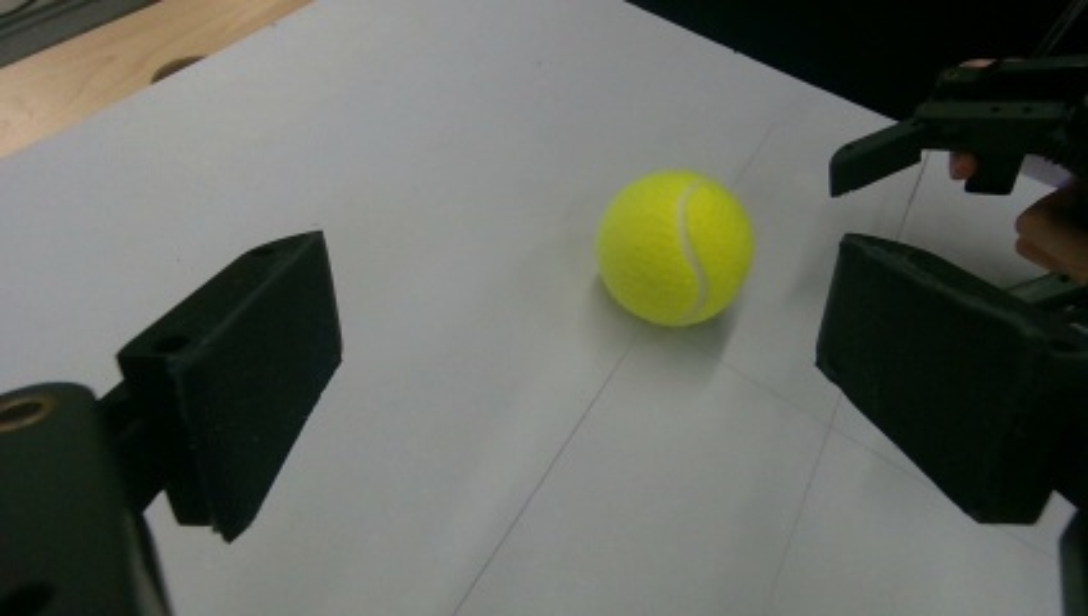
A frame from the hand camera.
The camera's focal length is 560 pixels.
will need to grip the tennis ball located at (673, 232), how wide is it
6.1 centimeters.
